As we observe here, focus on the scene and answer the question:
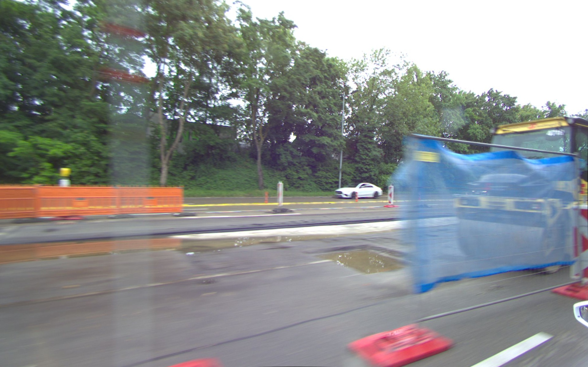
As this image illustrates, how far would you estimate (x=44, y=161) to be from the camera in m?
18.2

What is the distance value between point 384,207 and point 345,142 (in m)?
20.3

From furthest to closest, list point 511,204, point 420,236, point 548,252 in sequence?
point 548,252 > point 511,204 > point 420,236

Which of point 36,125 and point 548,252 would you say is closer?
point 548,252

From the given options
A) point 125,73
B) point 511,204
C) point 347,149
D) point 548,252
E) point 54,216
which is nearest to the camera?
point 125,73

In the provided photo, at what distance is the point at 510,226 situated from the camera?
407 cm

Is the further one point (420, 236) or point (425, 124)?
point (425, 124)

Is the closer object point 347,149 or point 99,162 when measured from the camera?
point 99,162

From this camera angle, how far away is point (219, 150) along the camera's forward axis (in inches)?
1000

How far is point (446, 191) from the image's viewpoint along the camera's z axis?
3.51m

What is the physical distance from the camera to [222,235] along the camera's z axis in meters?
8.34

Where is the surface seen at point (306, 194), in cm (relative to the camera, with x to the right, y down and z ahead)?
(87, 74, 2686)

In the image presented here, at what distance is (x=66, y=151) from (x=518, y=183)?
80.9 feet

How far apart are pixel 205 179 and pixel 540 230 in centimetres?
2297

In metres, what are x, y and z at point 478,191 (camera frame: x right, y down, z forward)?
(2.23, 0.07, 3.68)

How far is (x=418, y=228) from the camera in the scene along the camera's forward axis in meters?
3.17

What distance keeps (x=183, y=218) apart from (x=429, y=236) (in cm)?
879

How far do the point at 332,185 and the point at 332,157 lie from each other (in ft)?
21.4

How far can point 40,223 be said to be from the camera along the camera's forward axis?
8.69m

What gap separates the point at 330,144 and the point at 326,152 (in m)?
4.63

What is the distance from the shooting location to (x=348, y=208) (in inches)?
603

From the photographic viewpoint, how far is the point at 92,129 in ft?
68.7

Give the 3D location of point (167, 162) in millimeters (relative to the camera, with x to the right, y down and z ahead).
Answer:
(-9248, -1625, 21703)
